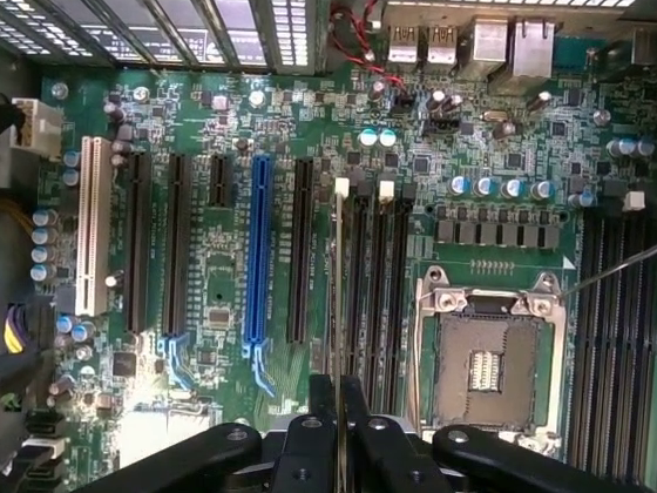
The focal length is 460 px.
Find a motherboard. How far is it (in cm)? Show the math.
Pixel: (246, 234)
Endpoints: (34, 280), (583, 247)
Apparent size = √((583 − 34)² + (280 − 247)²) = 550 px
Real size ≈ 27.2 cm
Depth = focal length × real size ÷ apparent size = 460 × 27.2 ÷ 550 = 22.7 cm
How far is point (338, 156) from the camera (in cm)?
23.0
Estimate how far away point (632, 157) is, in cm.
22.6
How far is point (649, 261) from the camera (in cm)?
22.3
